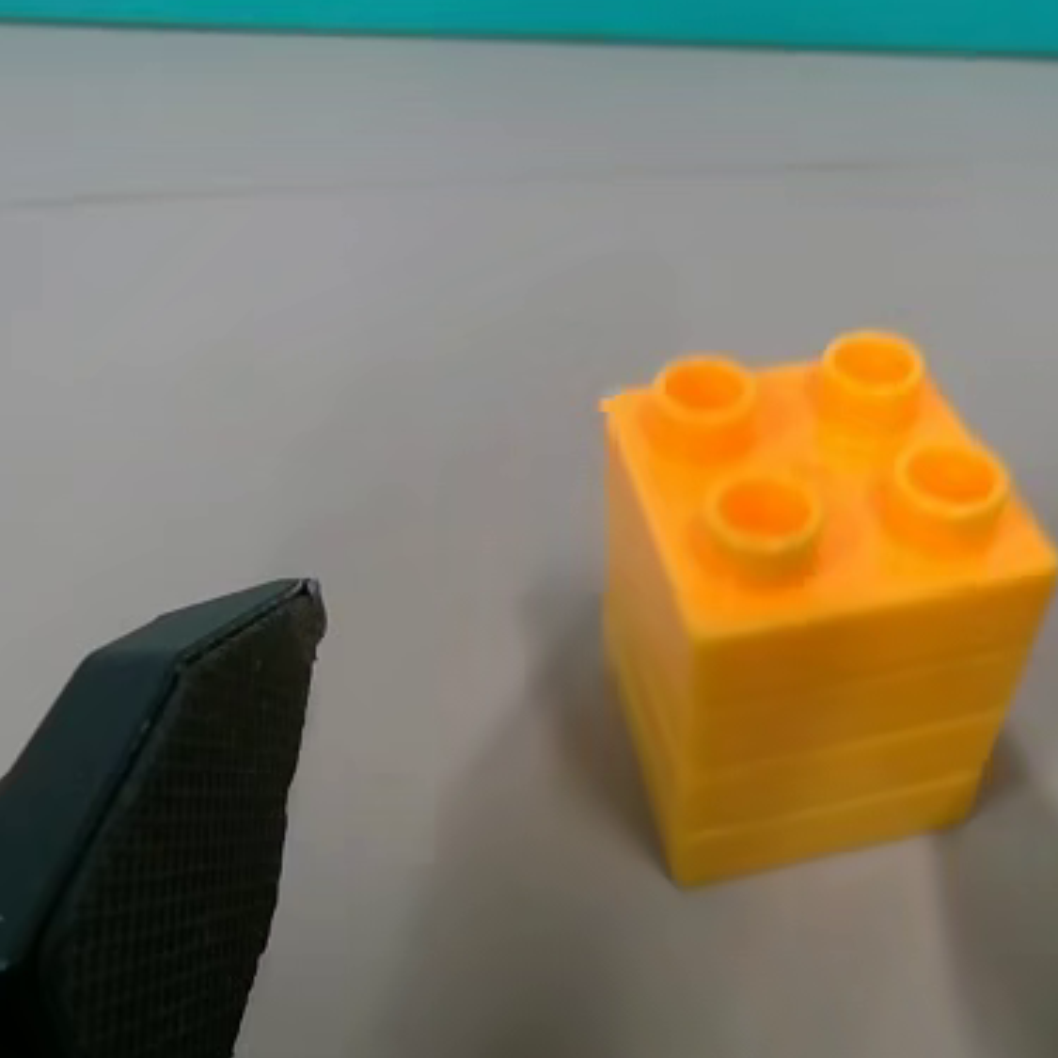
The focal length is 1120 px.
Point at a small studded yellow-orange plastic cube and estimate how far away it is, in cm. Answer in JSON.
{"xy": [819, 605], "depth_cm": 9.0}
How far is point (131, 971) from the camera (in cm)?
6.2
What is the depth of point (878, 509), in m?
0.10
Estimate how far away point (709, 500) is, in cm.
9.2
